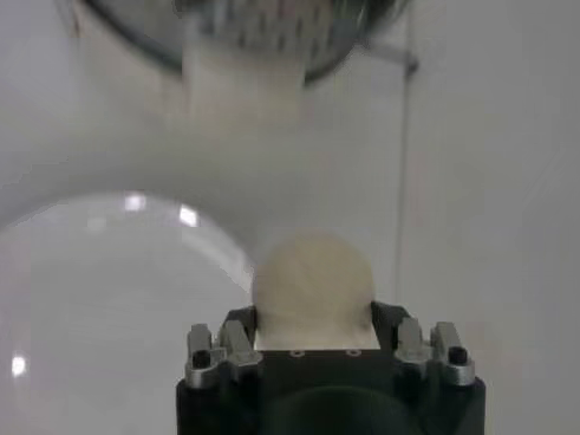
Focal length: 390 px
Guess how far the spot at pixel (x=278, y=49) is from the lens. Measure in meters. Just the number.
0.263

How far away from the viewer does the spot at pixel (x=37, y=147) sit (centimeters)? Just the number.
38.1

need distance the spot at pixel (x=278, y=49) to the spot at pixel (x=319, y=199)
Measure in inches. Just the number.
10.6

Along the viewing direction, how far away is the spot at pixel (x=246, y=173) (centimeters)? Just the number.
47.1

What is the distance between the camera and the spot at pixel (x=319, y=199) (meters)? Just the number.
0.513

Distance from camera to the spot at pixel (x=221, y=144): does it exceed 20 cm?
yes

